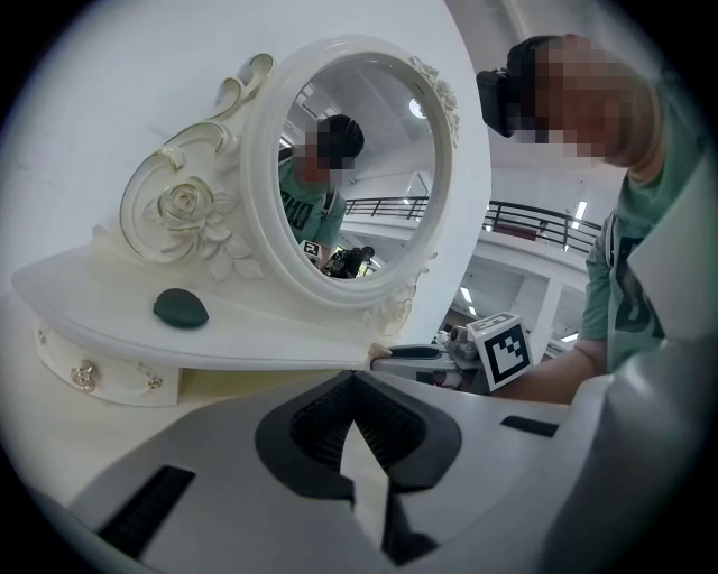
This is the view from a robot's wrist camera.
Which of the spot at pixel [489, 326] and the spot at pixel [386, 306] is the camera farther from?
the spot at pixel [386, 306]
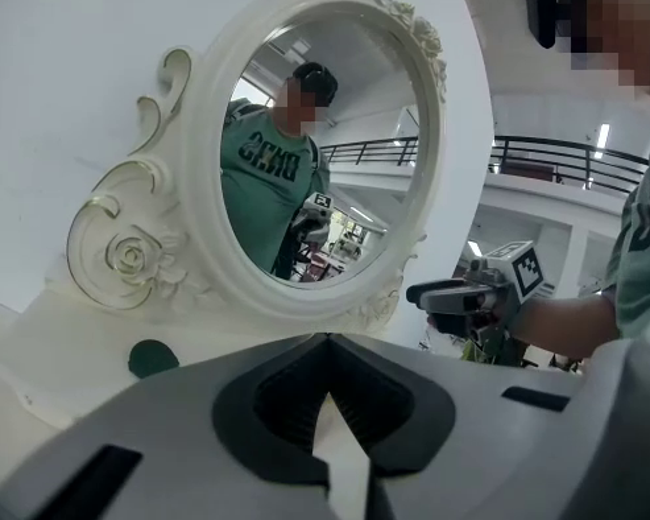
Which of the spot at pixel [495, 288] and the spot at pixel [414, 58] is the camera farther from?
the spot at pixel [414, 58]
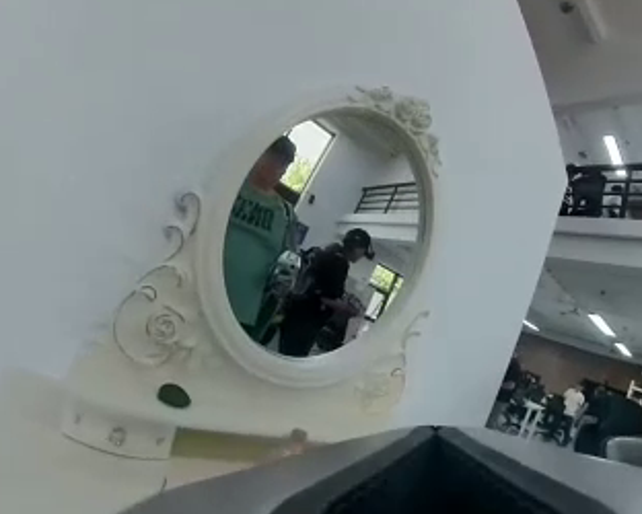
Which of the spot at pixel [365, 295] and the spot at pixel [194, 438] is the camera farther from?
the spot at pixel [365, 295]
